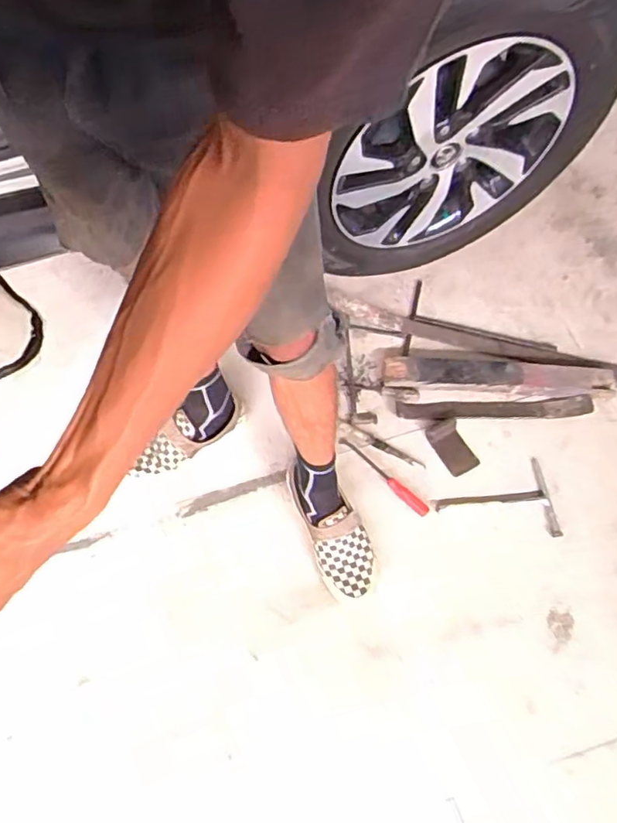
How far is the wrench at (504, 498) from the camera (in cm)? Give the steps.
Edge pixels: (432, 503), (552, 503)
True size across the view: about 22.6 cm
Size in pixels = 552 - 432 = 120 px
Focal length: about 600 px
Distance from the camera = focal length * true size / size in pixels = 600 * 22.6 / 120 = 113.0 cm
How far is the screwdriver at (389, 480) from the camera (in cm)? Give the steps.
Edge pixels: (341, 439), (428, 513)
True size across the view: about 22.1 cm
Size in pixels = sqrt((428 - 341)^2 + (513 - 439)^2) = 114 px
Distance from the camera = focal length * true size / size in pixels = 600 * 22.1 / 114 = 116.3 cm
